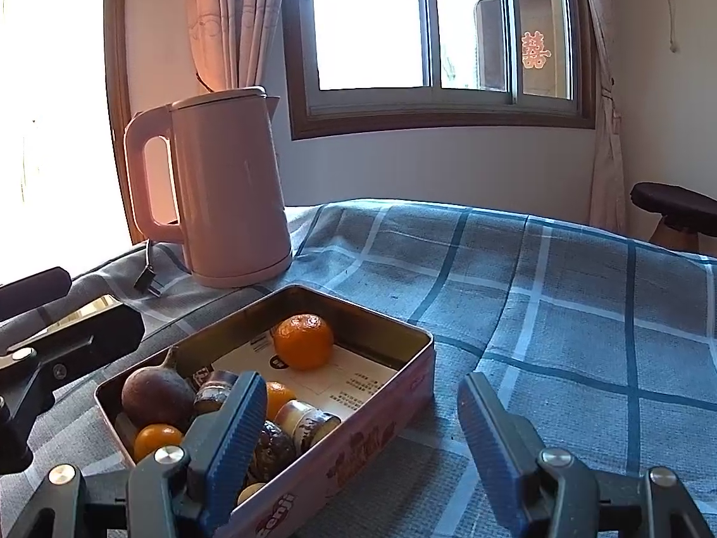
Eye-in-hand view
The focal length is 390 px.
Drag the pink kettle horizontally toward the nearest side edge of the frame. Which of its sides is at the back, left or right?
right
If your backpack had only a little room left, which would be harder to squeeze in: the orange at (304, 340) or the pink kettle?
the pink kettle
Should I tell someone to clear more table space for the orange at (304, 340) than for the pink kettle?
no
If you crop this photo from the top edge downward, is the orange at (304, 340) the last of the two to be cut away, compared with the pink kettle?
yes
